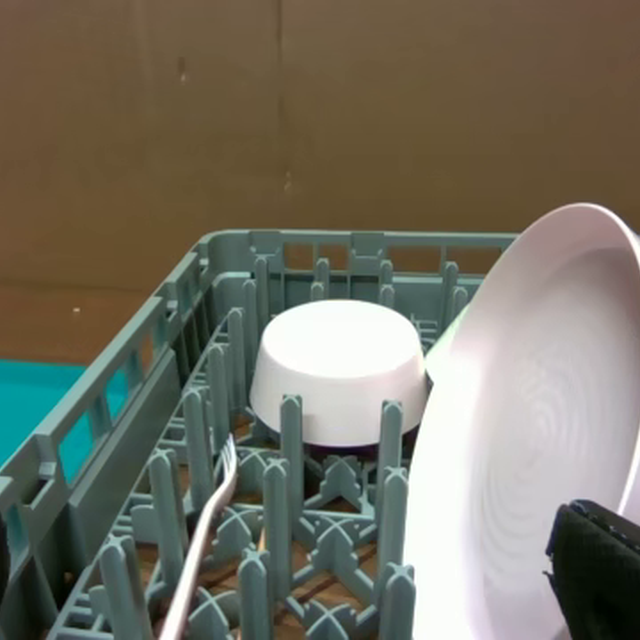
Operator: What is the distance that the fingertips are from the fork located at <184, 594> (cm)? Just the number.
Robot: 18.8
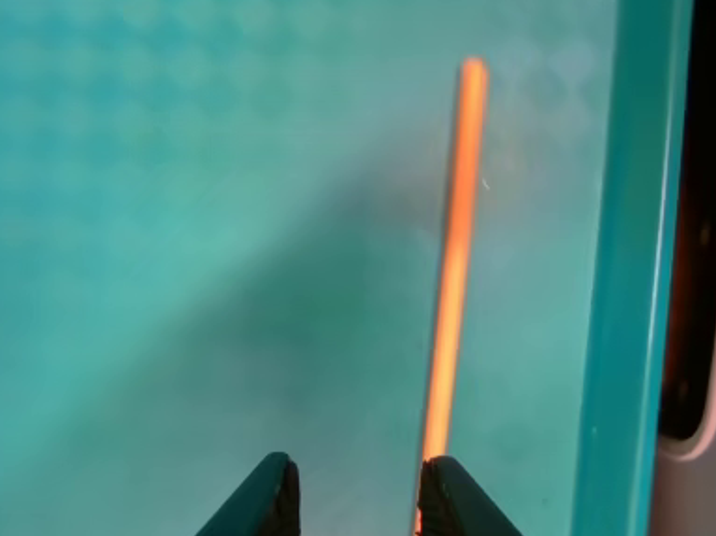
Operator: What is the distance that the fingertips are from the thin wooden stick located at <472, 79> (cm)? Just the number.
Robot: 13.0
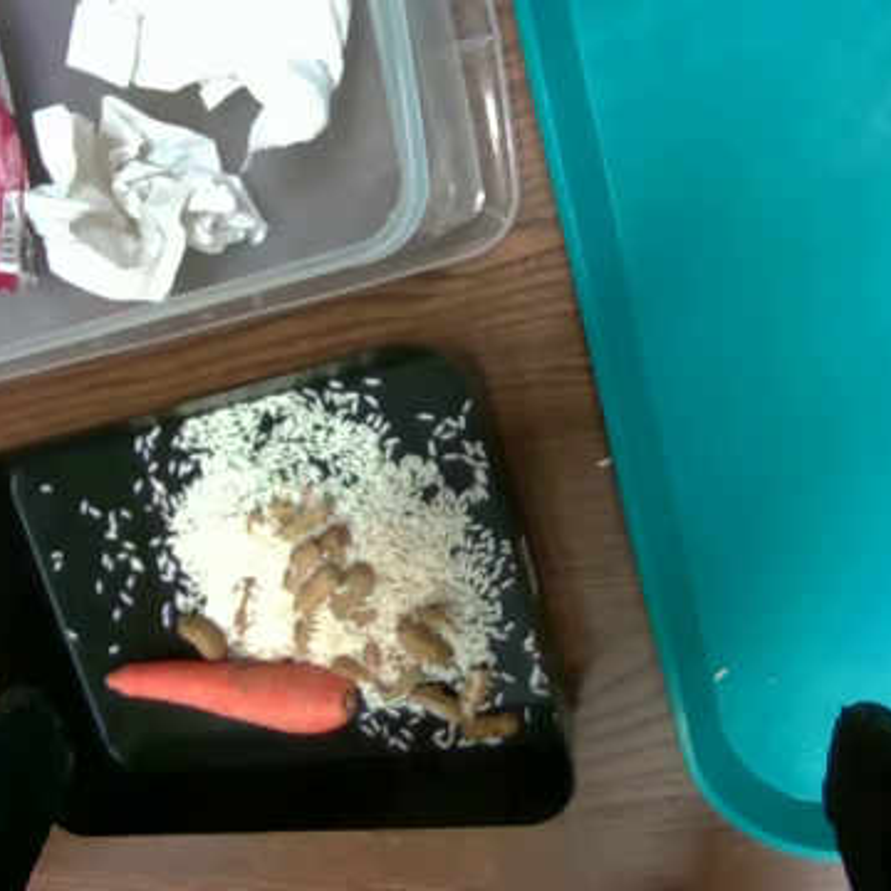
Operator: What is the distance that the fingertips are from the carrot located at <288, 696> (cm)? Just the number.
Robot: 26.9
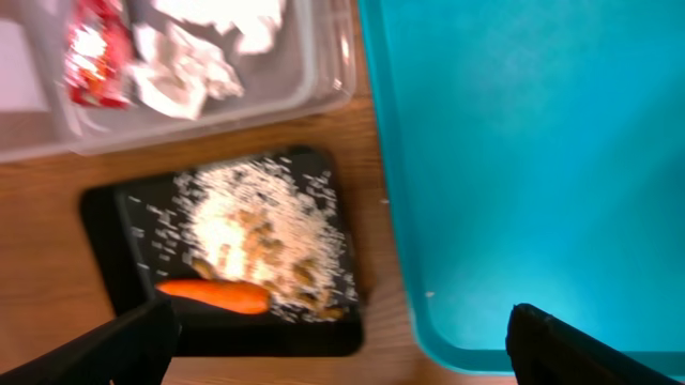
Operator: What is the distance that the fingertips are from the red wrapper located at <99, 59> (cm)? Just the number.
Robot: 34.4
